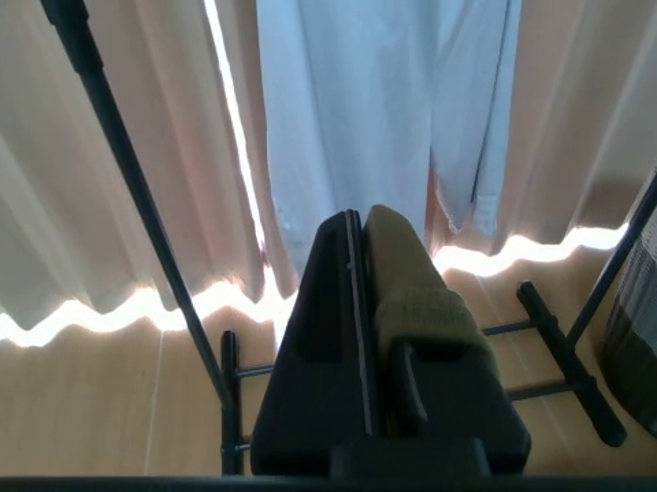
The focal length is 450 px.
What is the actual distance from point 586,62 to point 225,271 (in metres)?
0.867

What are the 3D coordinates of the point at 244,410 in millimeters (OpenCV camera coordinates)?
(-180, 352, 946)

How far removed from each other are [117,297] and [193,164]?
437 mm

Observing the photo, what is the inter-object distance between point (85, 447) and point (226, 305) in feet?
1.373

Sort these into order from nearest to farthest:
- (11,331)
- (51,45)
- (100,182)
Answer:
(51,45)
(100,182)
(11,331)

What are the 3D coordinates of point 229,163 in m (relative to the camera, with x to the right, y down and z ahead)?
(-0.189, -0.158, 0.848)

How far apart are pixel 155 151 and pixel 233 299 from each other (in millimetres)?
438

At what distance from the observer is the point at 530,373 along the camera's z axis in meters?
0.946

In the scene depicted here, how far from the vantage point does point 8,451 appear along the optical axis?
90.3 cm

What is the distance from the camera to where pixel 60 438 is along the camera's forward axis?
0.918 meters

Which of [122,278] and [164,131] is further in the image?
[122,278]

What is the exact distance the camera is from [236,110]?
777 millimetres

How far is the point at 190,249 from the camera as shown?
3.291 ft

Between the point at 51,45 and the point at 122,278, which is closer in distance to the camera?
the point at 51,45

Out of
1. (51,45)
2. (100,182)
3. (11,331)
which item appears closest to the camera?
(51,45)

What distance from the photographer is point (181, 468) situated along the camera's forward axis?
86.9 centimetres

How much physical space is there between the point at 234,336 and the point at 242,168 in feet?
1.360

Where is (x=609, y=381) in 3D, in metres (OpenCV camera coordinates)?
(0.577, 0.279, 0.902)

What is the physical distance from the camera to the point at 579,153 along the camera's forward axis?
3.070 ft

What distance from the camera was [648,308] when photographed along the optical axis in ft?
2.565

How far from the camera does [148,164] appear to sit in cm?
84.1

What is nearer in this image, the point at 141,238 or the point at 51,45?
the point at 51,45

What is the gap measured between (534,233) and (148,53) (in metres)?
0.924
